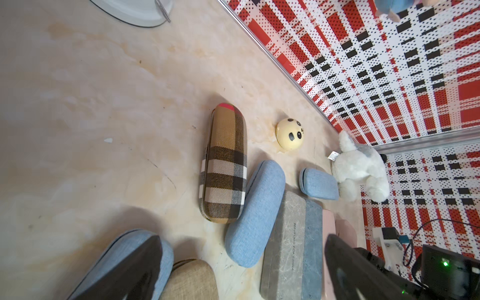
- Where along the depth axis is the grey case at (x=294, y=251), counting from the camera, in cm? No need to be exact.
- 28 centimeters
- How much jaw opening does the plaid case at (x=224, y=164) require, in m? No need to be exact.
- 0.06 meters
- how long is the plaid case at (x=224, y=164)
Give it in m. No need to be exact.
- 0.15 meters
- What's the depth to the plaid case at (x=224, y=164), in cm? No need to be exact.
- 22 centimeters
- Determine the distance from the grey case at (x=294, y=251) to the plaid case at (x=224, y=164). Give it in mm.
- 193 millimeters
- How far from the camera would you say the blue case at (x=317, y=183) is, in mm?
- 378 millimeters
